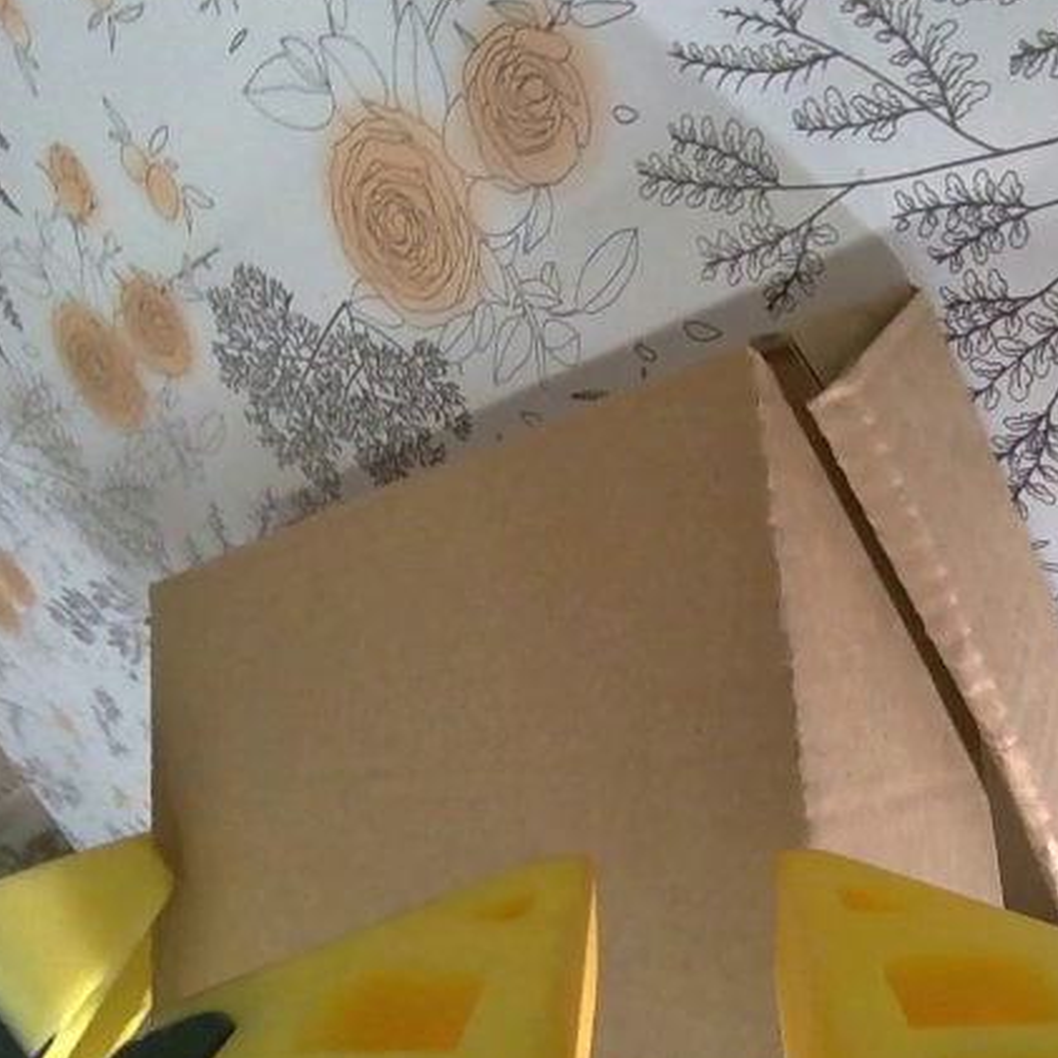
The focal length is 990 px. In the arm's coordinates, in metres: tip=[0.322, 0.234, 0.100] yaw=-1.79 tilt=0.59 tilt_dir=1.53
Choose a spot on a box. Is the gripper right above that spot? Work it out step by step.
Box: at (629, 639)
Where the gripper would land: (802, 748)
Offset right in the image: about -0.029 m
Offset up in the image: about 0.000 m
Image right, in the arm's axes = (cos(yaw), sin(yaw)) = (cos(-1.79), sin(-1.79)) = (-0.217, -0.976)
Image up, in the arm's axes = (-sin(yaw), cos(yaw)) = (0.976, -0.217)
Move = offset right * image right + offset up * image up = -0.029 * (-0.217, -0.976) + 0.000 * (0.976, -0.217) = (0.006, 0.028) m
Target = tip + move = (0.322, 0.234) + (0.006, 0.028) = (0.328, 0.262) m
Distance to move = sqrt(0.006^2 + 0.028^2) = 0.029 m
Lined up (within 0.02 m)? 0.029 >= 0.02, so no
